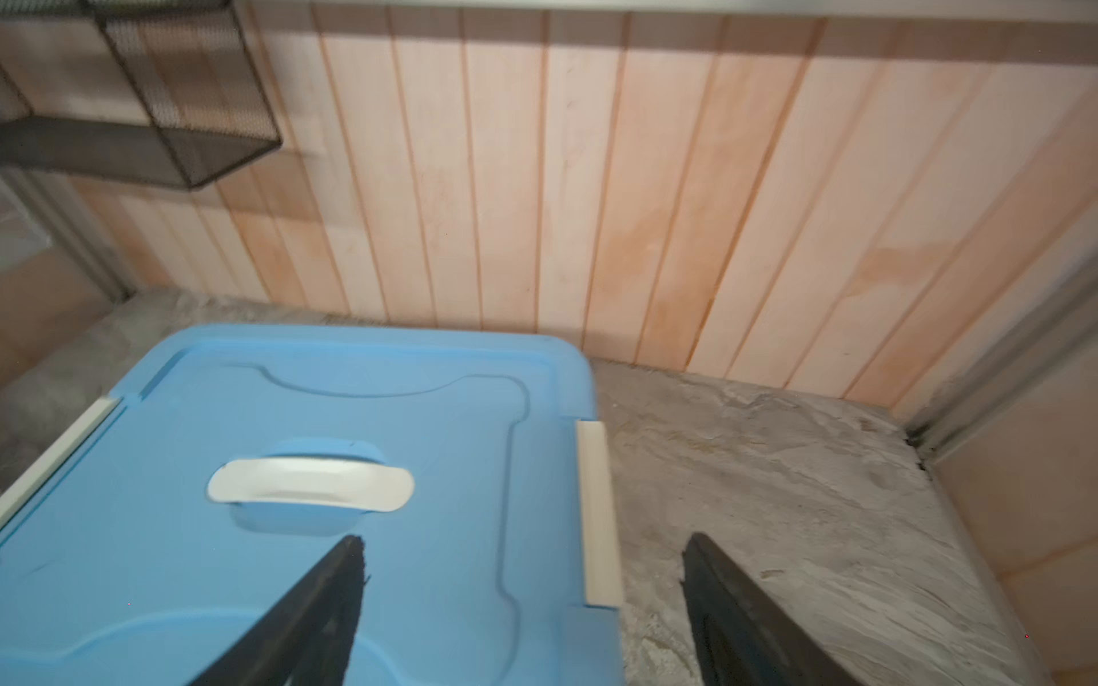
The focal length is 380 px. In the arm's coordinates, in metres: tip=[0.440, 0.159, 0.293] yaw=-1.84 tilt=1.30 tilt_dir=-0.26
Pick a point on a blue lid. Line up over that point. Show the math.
Blue lid: at (143, 573)
Spot straight below the gripper: (522, 651)
Error right in the image ≈ -0.182 m
Error up in the image ≈ 0.030 m
Image right, in the arm's axes = (cos(yaw), sin(yaw)) = (cos(-1.84), sin(-1.84)) = (-0.266, -0.964)
Image up, in the arm's axes = (-sin(yaw), cos(yaw)) = (0.964, -0.266)
Move = error right × image right + error up × image up = -0.182 × (-0.266, -0.964) + 0.030 × (0.964, -0.266) = (0.077, 0.167) m
Target = tip + move = (0.440, 0.159) + (0.077, 0.167) = (0.517, 0.326) m
Length of the move = √(0.077² + 0.167²) = 0.184 m
Lined up before the move (within 0.02 m)? 0.184 ≥ 0.02, so no
